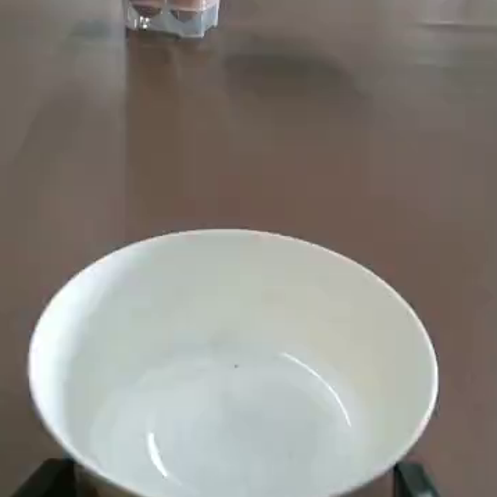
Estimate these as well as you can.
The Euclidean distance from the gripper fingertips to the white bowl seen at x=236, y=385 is 2.0 inches.
